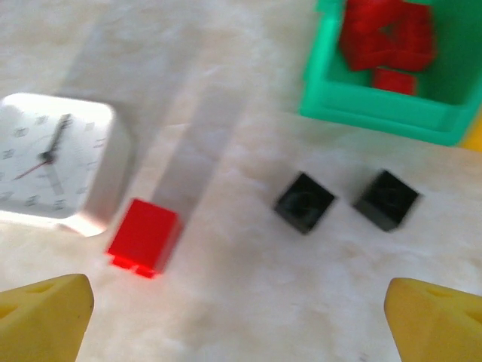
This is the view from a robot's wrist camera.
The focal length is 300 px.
<question>Is the small red plastic brick seen at <141, 248> on the gripper's right or left side? Tell me briefly.</question>
<answer>That's left.</answer>
<question>how far away is the small red plastic brick seen at <141, 248> from the camera in this shot
(in cm) Tell me briefly.</question>
<answer>Depth: 17.8 cm.</answer>
